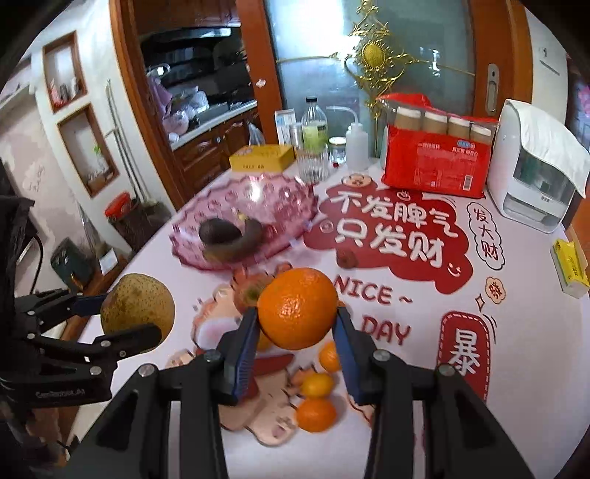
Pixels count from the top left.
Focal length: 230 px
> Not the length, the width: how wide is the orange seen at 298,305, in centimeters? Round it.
Looks like 4 cm.
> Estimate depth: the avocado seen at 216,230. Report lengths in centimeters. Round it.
I'd say 38 cm.
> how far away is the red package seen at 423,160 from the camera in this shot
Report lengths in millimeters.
That's 416 mm.
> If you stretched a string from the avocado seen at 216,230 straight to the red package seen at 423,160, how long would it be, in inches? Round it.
Best guess: 18 in.
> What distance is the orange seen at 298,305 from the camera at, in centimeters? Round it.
About 11 cm.
